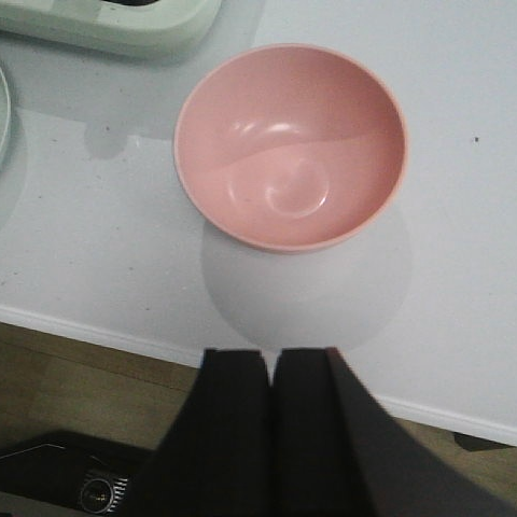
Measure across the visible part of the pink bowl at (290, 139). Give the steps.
Real size: about 13.1 cm
Opposite edges: (214, 70), (366, 222)
Size in the image = sqrt((366 - 214)^2 + (222 - 70)^2) = 215 px
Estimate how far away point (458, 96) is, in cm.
38.0
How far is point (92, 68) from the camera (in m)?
0.393
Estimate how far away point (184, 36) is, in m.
0.343
